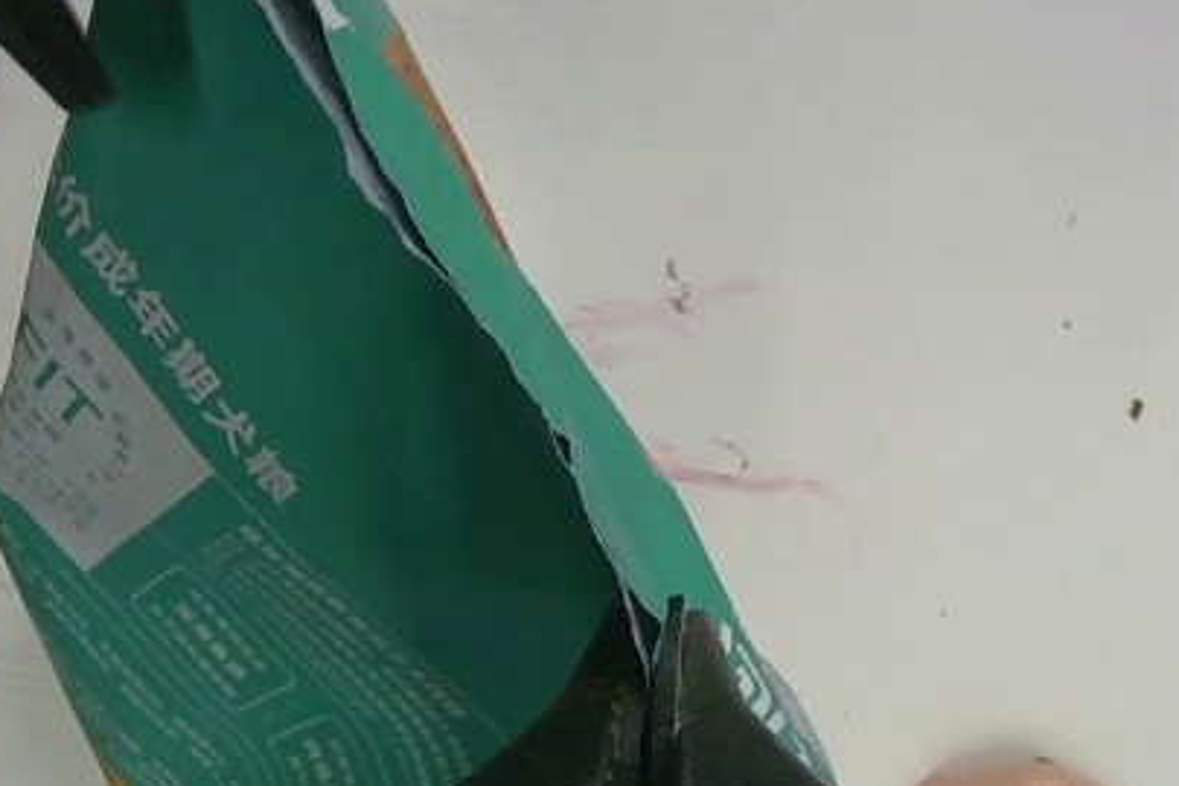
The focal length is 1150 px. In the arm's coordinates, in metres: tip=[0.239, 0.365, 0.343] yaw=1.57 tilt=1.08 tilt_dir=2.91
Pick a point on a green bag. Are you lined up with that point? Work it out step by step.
Green bag: at (327, 507)
Going straight down, the gripper lands at: (358, 657)
Error right in the picture ~ -0.040 m
Error up in the picture ~ 0.019 m
Picture right, in the arm's axes = (cos(yaw), sin(yaw)) = (cos(1.57), sin(1.57)) = (0.001, 1.000)
Picture up, in the arm's axes = (-sin(yaw), cos(yaw)) = (-1.000, 0.001)
Move = error right * picture right + error up * picture up = -0.040 * (0.001, 1.000) + 0.019 * (-1.000, 0.001) = (-0.019, -0.040) m
New position = tip + move = (0.239, 0.365) + (-0.019, -0.040) = (0.220, 0.325) m
Distance to move = sqrt((-0.019)**2 + (-0.040)**2) = 0.044 m
Lined up (within 0.02 m)? 0.044 >= 0.02, so no
